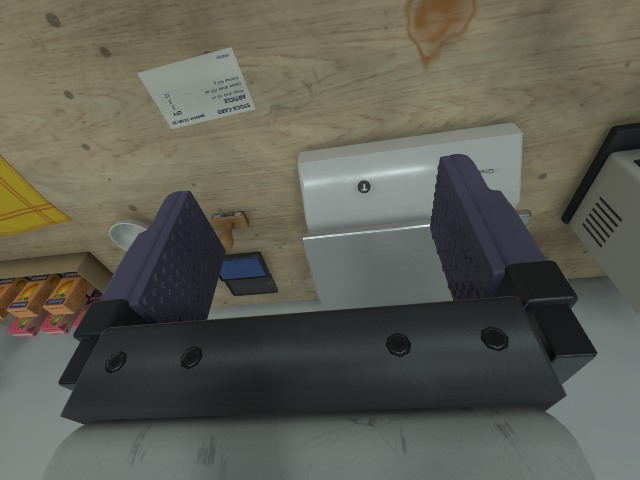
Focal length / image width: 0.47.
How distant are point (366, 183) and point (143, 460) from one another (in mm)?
406

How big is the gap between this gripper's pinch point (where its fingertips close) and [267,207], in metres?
0.43

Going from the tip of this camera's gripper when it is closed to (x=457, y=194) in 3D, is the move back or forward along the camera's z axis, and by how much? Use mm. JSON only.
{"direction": "back", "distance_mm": 34}

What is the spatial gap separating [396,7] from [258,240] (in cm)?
42.7

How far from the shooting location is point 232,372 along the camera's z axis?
2.46 inches

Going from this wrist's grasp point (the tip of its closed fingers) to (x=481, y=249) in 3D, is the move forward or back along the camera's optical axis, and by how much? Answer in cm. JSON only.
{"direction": "back", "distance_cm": 4.9}

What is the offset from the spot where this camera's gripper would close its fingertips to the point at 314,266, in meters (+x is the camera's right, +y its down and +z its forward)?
(-0.008, 0.055, 0.371)

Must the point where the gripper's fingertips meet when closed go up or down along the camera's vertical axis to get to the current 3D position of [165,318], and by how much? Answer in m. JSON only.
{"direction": "down", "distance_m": 0.038}

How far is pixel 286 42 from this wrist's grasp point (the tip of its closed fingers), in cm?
31.9

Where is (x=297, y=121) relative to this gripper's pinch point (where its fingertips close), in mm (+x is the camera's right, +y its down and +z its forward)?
(-30, -152, 301)

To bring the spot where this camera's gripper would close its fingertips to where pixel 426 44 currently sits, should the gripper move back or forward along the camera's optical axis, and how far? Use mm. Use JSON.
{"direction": "forward", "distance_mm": 231}

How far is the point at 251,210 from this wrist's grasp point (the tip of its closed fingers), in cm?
44.3

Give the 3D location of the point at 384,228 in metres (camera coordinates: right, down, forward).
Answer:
(0.092, -0.016, 0.442)

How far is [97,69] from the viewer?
38.4cm

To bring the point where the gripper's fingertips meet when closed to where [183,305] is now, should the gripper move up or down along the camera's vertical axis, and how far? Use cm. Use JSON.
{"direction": "down", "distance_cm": 3.5}

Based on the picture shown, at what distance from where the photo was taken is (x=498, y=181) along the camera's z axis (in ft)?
1.37

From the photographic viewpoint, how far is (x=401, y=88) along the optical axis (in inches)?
15.69

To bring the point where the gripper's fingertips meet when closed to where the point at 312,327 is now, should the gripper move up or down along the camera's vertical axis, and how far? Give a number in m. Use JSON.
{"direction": "down", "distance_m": 0.031}

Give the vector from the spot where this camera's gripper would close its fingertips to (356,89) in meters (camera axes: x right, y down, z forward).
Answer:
(0.048, -0.181, 0.269)

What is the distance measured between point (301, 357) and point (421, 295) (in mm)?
540
